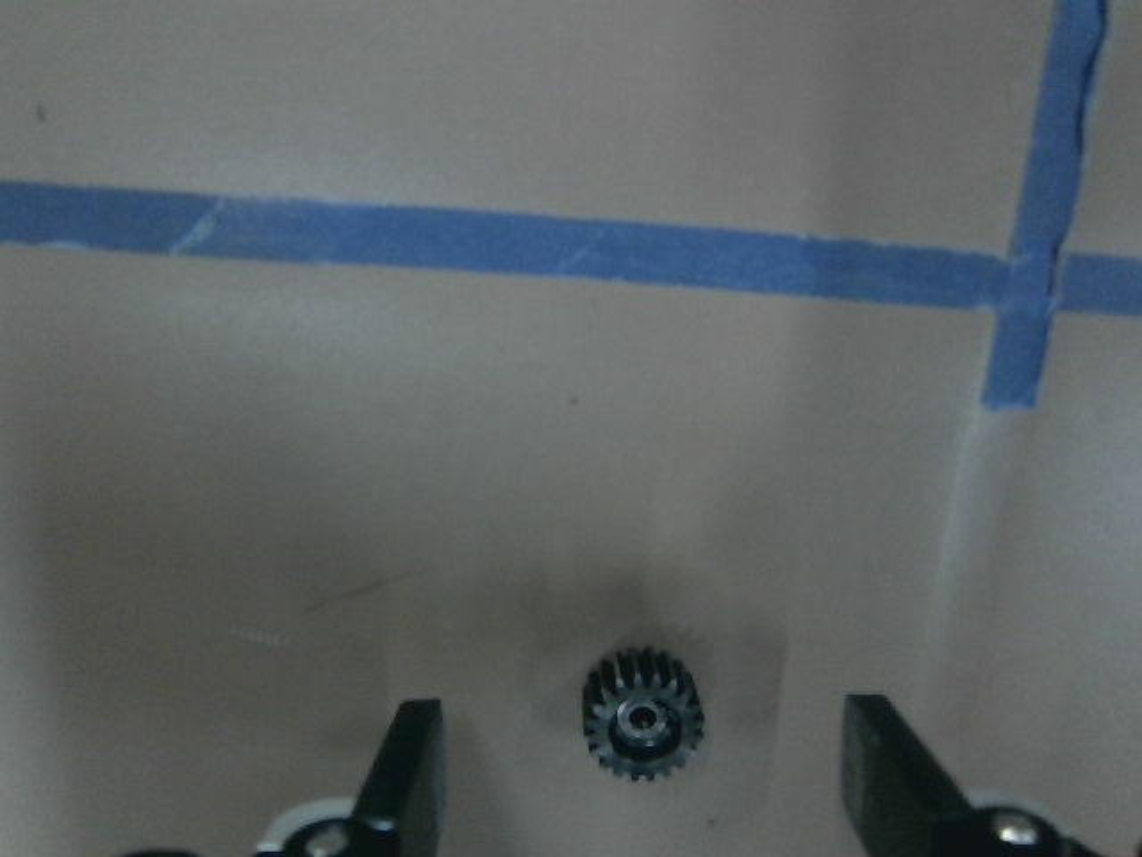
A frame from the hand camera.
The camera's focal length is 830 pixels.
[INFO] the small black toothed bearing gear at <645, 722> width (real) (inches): 0.8
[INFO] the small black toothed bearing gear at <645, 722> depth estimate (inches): 5.9
